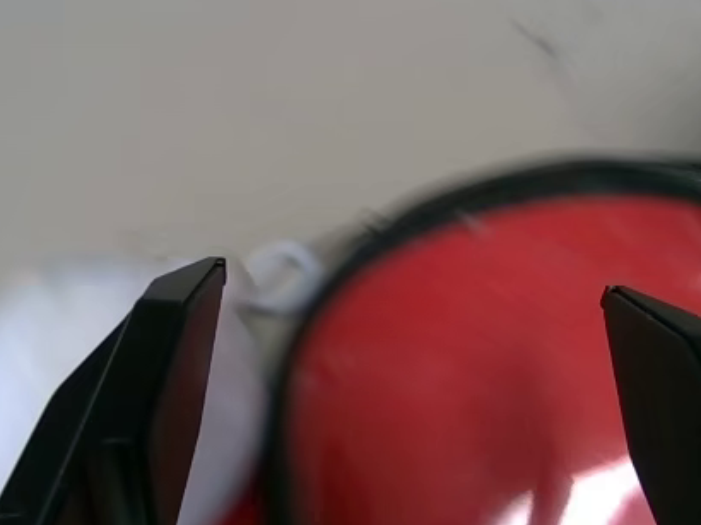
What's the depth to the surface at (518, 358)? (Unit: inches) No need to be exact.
Maybe 8 in.
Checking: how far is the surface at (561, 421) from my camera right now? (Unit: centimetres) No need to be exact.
The camera is 20 cm from the surface at (561, 421).
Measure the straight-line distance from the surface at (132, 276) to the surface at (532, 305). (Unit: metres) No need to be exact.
roughly 0.16 m
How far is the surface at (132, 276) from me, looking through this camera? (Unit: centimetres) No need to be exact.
27 cm.
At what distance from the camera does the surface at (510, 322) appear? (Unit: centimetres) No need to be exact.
Around 22 cm.
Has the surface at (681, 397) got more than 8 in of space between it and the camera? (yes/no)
no
